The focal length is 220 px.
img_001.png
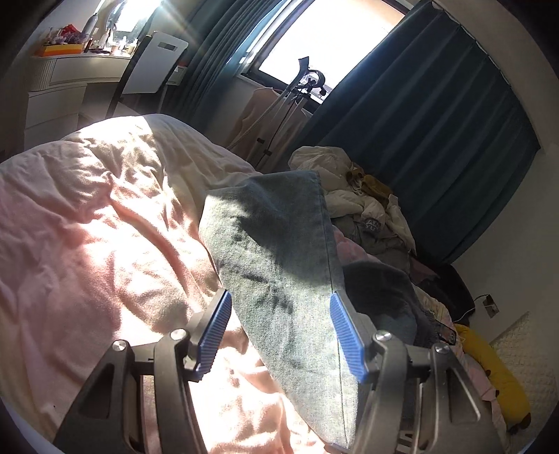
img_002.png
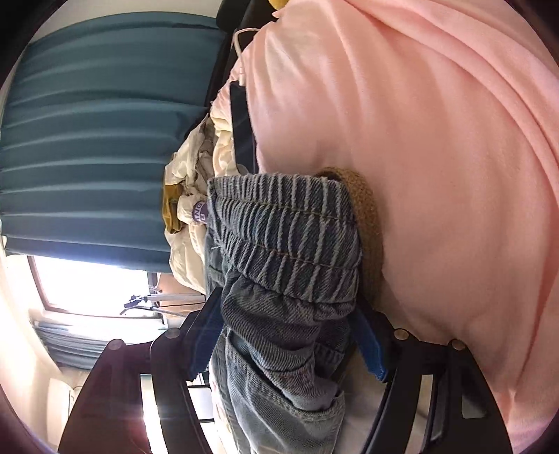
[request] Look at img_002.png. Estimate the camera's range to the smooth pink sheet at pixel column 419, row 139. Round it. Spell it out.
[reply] six centimetres
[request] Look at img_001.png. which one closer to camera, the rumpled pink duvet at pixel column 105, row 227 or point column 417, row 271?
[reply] the rumpled pink duvet at pixel column 105, row 227
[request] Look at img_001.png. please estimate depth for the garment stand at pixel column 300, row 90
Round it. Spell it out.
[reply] ninety-nine centimetres
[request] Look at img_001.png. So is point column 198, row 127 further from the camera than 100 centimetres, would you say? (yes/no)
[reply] yes
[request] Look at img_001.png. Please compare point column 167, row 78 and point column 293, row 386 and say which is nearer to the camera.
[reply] point column 293, row 386
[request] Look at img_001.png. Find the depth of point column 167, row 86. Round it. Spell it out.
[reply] one hundred eight centimetres
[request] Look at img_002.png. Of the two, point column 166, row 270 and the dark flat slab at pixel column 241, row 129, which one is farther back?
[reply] point column 166, row 270
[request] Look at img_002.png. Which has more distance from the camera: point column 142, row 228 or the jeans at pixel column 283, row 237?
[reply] point column 142, row 228
